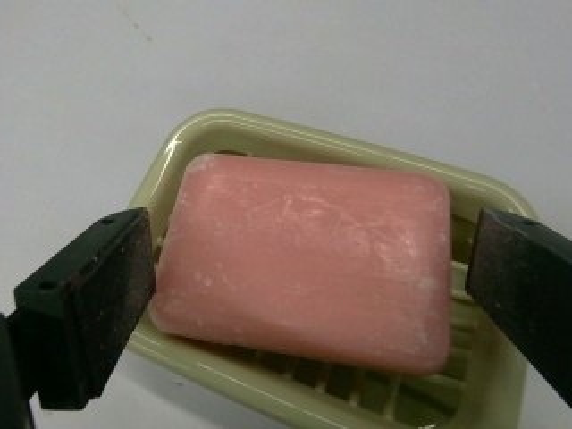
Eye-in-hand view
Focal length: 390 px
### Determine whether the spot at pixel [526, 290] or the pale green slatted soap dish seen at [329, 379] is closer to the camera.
The spot at pixel [526, 290].

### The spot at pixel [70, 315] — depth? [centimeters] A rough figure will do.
6 cm.

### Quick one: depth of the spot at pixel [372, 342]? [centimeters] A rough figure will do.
9 cm.

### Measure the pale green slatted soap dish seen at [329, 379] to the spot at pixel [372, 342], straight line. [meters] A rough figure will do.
0.02 m.

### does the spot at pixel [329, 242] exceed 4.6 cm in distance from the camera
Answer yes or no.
Yes.

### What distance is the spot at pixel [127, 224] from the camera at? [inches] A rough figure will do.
3 in.

